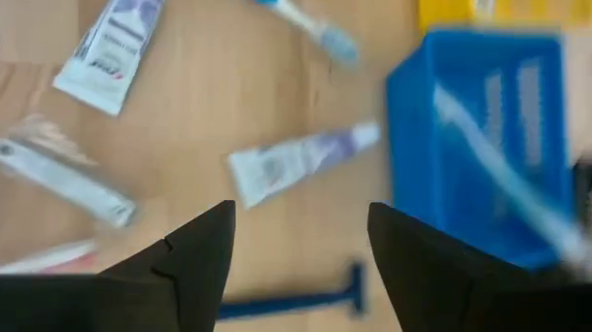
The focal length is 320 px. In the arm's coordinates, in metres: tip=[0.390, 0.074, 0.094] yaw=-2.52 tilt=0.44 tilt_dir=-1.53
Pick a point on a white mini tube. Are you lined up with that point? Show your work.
White mini tube: pixel (93, 79)
Spot straight below the gripper: (256, 188)
Offset right in the picture ~ -0.095 m
Offset up in the picture ~ 0.065 m
Picture right, in the arm's axes = (cos(yaw), sin(yaw)) = (cos(-2.52), sin(-2.52)) = (-0.813, -0.582)
Picture up, in the arm's axes = (-sin(yaw), cos(yaw)) = (0.582, -0.813)
Move = offset right * picture right + offset up * picture up = -0.095 * (-0.813, -0.582) + 0.065 * (0.582, -0.813) = (0.115, 0.002) m
Goal = tip + move = (0.390, 0.074) + (0.115, 0.002) = (0.505, 0.076) m
Distance to move = sqrt(0.115**2 + 0.002**2) = 0.115 m
Lined up (within 0.02 m)? 0.115 >= 0.02, so no
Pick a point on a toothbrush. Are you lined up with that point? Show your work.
Toothbrush: pixel (327, 35)
Spot straight below the gripper: (256, 188)
Offset right in the picture ~ 0.045 m
Offset up in the picture ~ 0.101 m
Picture right, in the arm's axes = (cos(yaw), sin(yaw)) = (cos(-2.52), sin(-2.52)) = (-0.813, -0.582)
Picture up, in the arm's axes = (-sin(yaw), cos(yaw)) = (0.582, -0.813)
Move = offset right * picture right + offset up * picture up = 0.045 * (-0.813, -0.582) + 0.101 * (0.582, -0.813) = (0.022, -0.108) m
Goal = tip + move = (0.390, 0.074) + (0.022, -0.108) = (0.412, -0.034) m
Distance to move = sqrt(0.022**2 + (-0.108)**2) = 0.110 m
Lined up (within 0.02 m)? 0.110 >= 0.02, so no
